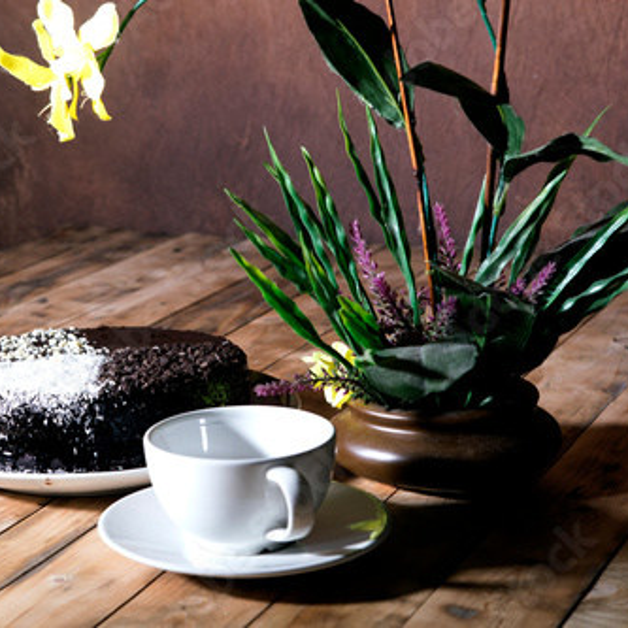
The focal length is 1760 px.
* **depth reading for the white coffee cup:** 934 millimeters
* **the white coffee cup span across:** 98 millimeters
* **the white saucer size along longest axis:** 156 millimeters
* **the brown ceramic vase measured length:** 133 millimeters
